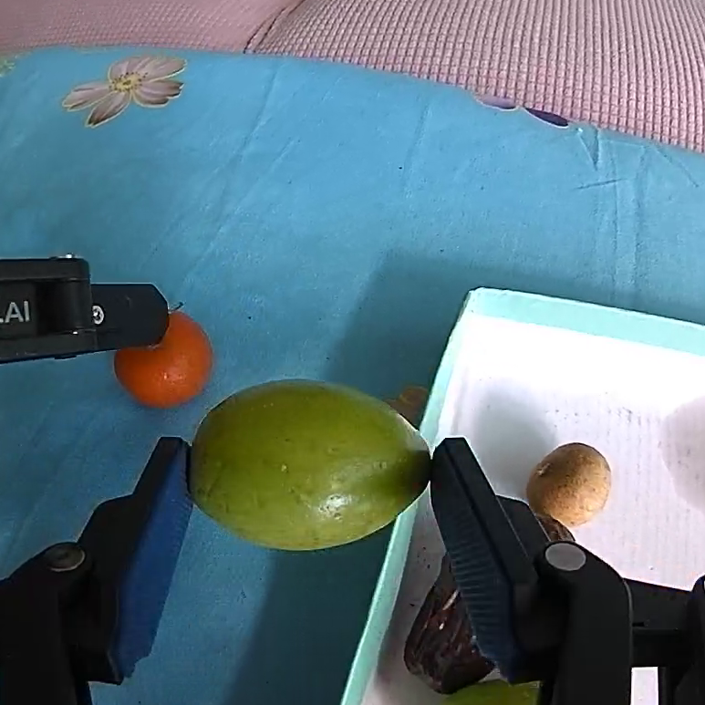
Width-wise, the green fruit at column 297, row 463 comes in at 3.6 cm.
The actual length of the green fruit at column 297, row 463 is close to 5.1 cm.
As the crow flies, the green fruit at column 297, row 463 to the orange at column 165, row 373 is 9.4 cm.
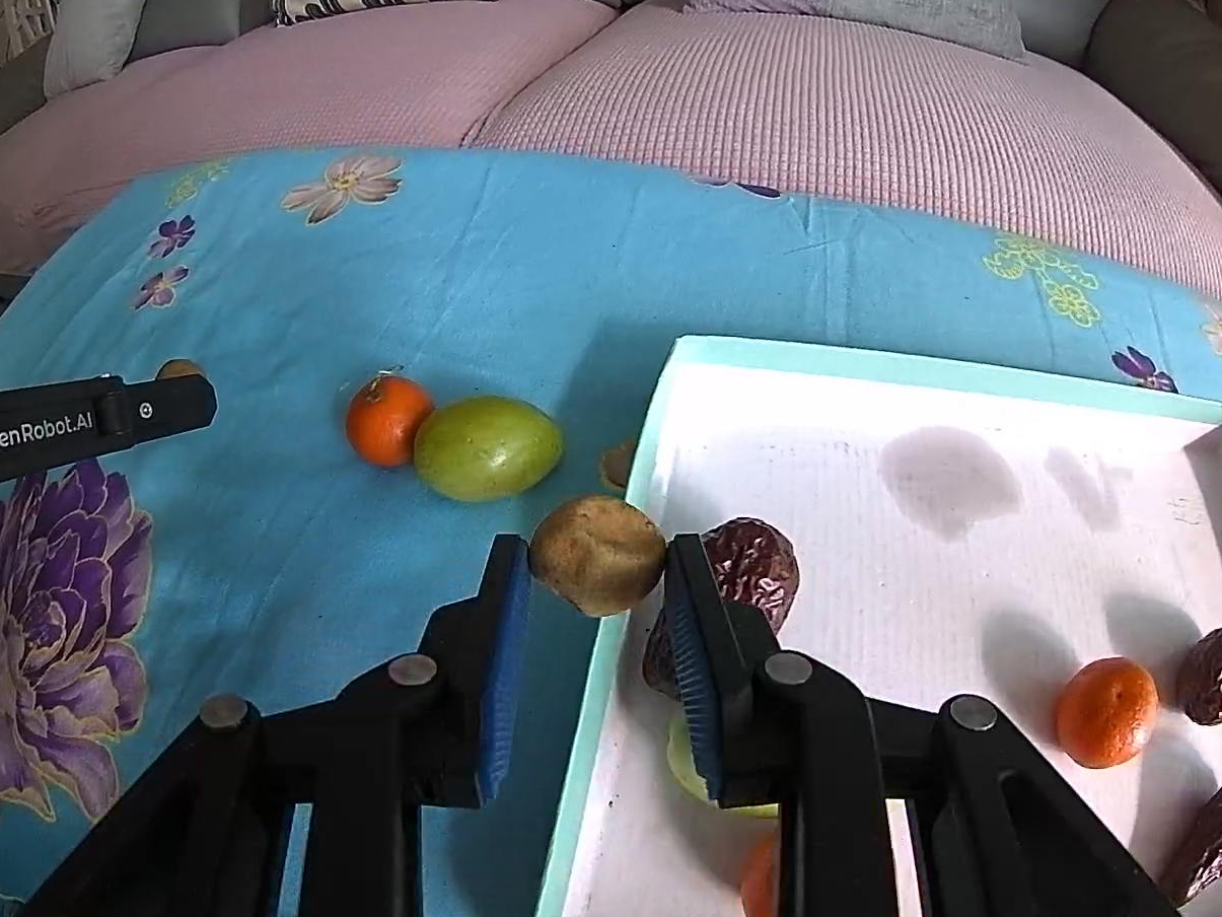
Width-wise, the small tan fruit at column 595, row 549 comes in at 2.6 cm.
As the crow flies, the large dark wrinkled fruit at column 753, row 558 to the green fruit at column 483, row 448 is 9.6 cm.
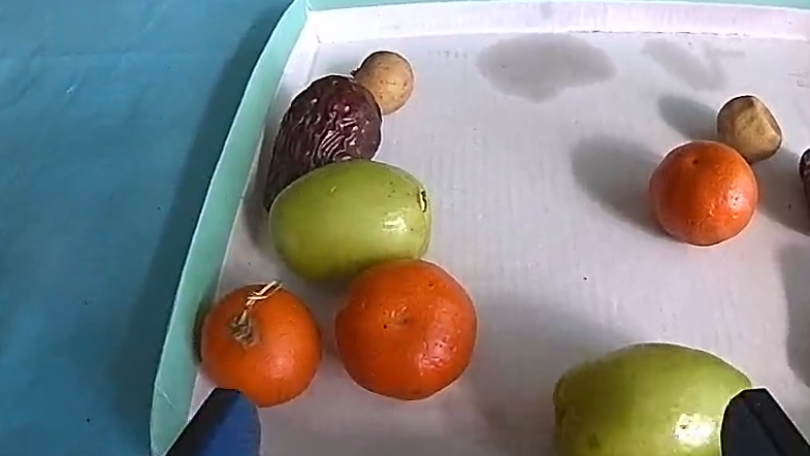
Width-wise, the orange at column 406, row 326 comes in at 3.8 cm.
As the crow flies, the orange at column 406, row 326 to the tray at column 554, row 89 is 14.4 cm.
